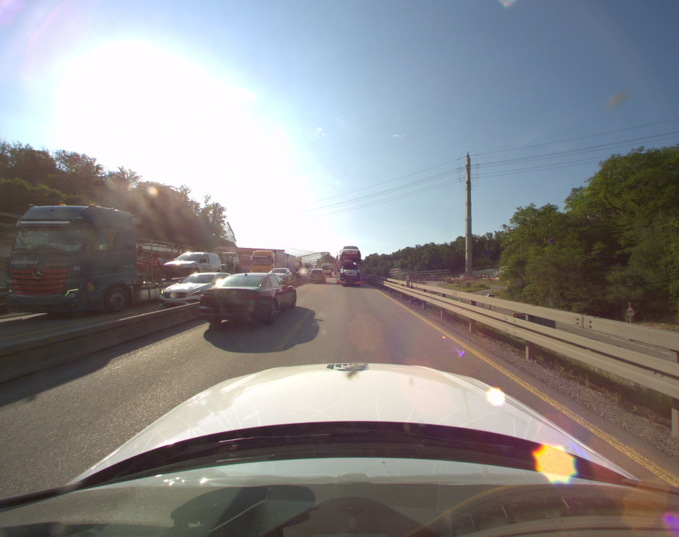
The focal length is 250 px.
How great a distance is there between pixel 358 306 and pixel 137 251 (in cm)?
921

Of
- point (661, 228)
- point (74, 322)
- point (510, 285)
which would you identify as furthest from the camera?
point (510, 285)

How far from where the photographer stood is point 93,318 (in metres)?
8.15

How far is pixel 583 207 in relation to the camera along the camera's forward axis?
54.2m

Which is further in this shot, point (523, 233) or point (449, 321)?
point (523, 233)

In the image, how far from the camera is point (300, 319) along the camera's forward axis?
7.78 meters

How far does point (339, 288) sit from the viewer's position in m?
20.9

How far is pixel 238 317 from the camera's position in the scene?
18.4 ft

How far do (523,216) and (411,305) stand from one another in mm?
63087

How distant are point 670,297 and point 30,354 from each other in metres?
52.4

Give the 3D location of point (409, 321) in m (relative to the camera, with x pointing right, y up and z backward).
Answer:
(1.89, -1.56, -7.41)

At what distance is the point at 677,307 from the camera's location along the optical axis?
28070mm

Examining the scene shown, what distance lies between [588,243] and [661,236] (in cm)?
1769

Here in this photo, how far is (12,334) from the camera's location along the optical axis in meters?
6.27

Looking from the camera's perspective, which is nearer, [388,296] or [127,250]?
[127,250]

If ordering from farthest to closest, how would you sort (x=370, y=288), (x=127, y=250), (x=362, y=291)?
(x=370, y=288) > (x=362, y=291) > (x=127, y=250)

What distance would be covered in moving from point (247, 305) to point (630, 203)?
63.1 metres

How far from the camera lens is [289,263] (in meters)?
42.0

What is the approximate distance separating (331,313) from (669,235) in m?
45.8

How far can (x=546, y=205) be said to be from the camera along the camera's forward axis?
62.1 m

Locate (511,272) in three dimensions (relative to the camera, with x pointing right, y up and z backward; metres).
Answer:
(35.26, -1.16, -53.69)

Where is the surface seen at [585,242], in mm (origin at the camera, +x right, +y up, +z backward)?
(43734, 4367, -46043)

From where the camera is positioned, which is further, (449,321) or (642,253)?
(642,253)
